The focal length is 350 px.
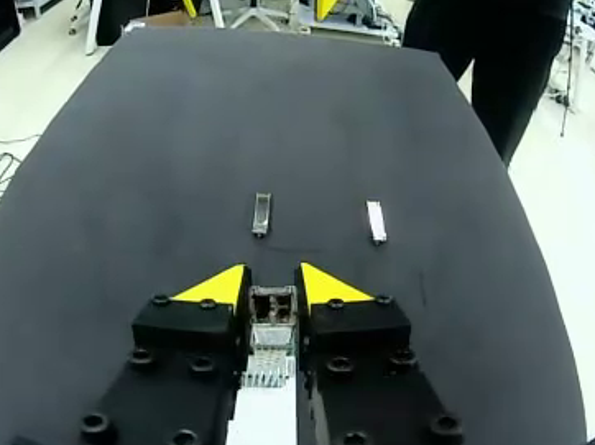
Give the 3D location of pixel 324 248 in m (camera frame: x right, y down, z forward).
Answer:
(0.027, 0.027, 0.347)

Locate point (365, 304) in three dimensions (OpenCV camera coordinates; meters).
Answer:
(0.018, 0.023, 0.092)

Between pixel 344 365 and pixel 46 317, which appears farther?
pixel 46 317

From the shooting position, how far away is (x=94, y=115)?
0.43m

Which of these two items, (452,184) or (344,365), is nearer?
(344,365)

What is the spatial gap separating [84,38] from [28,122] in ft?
3.48

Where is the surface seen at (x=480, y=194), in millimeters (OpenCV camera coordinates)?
(235, -25, 404)

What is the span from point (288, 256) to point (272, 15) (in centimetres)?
237.9

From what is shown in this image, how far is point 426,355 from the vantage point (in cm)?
28.5

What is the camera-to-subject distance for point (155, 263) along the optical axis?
1.037 ft

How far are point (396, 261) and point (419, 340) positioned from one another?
86 millimetres

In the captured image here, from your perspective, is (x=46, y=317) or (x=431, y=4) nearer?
(x=46, y=317)

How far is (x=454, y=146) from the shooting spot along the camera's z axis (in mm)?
456

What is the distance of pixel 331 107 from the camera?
0.48 metres

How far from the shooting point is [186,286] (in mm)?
308

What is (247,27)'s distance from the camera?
2181mm

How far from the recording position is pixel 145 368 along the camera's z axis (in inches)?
2.77

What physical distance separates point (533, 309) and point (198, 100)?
1.682ft

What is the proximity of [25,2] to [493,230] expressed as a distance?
164.17 inches

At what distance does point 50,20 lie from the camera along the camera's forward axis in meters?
2.26

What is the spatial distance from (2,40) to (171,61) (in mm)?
2993

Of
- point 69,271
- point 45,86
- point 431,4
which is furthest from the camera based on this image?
point 45,86

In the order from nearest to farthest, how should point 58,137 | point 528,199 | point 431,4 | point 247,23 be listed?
1. point 58,137
2. point 431,4
3. point 528,199
4. point 247,23
